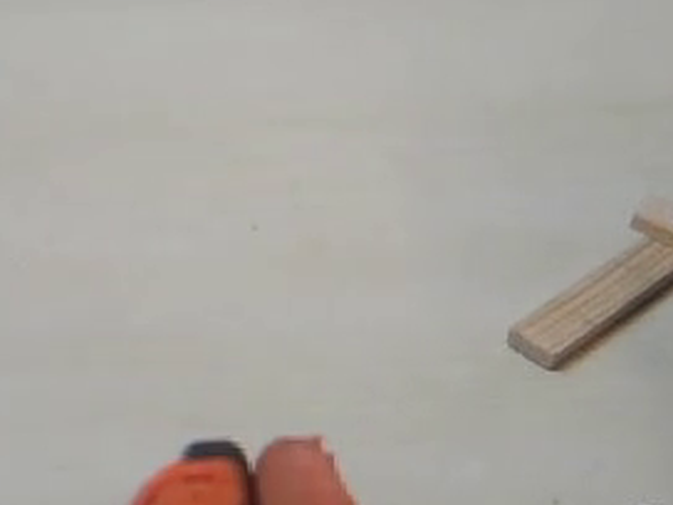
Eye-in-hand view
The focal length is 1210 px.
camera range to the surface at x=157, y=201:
479 mm
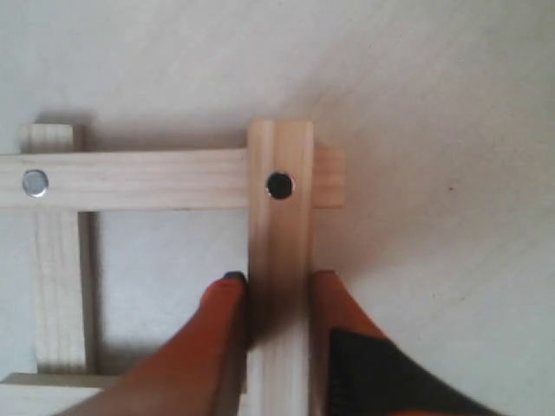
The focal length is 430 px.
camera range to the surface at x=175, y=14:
136 mm
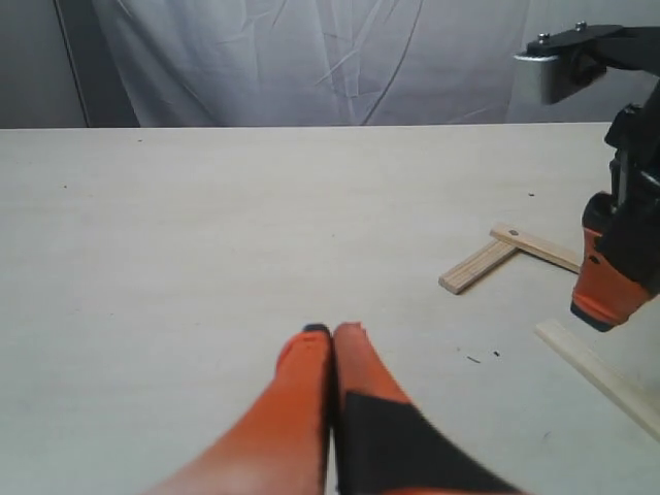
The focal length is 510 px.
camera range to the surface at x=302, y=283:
413 mm
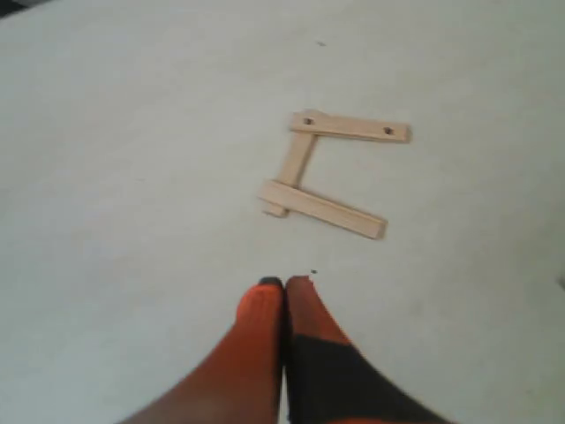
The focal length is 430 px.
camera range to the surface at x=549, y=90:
433 mm
